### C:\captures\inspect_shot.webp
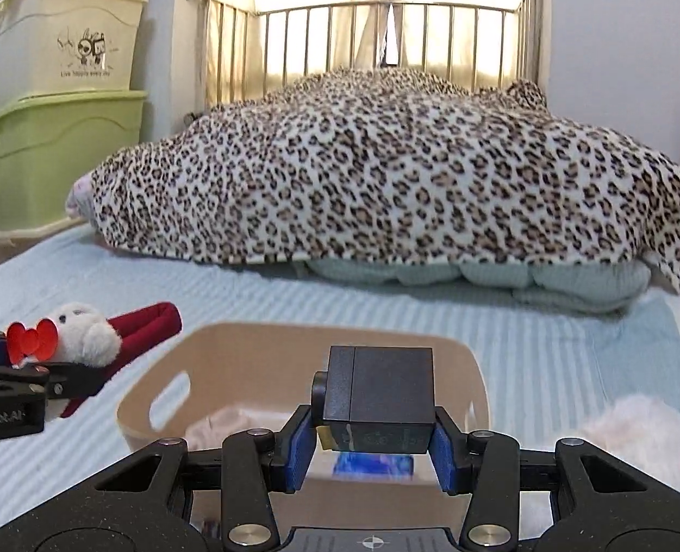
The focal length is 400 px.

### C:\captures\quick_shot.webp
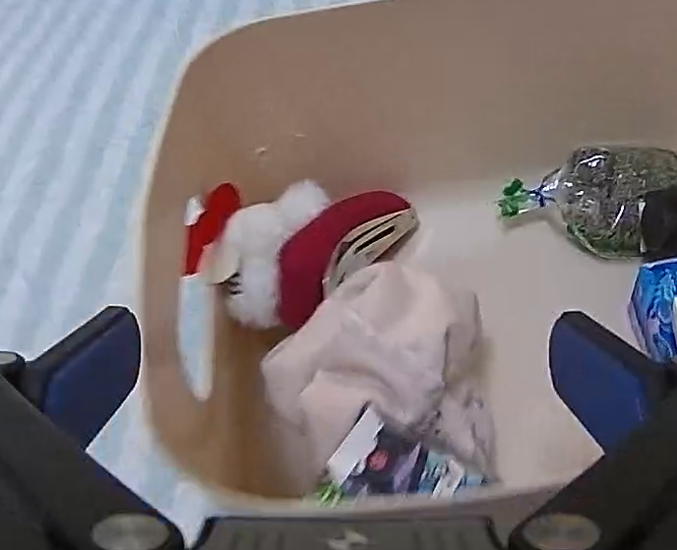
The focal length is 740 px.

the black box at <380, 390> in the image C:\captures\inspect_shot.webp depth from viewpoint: 12.3 cm
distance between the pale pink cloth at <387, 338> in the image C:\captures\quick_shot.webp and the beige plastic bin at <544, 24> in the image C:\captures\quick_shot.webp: 15.4 cm
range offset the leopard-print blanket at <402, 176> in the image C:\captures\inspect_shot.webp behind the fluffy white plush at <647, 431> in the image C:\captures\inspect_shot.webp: 45.1 cm
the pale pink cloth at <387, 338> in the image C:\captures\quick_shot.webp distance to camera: 23.7 cm
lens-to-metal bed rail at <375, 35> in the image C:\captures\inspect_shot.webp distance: 177.7 cm
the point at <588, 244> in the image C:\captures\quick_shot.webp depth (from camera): 32.7 cm
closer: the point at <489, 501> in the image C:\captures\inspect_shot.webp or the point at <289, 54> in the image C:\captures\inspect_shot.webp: The point at <489, 501> in the image C:\captures\inspect_shot.webp
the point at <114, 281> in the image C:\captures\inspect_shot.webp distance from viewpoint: 80.7 cm
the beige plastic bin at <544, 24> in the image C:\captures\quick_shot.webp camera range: 28.9 cm
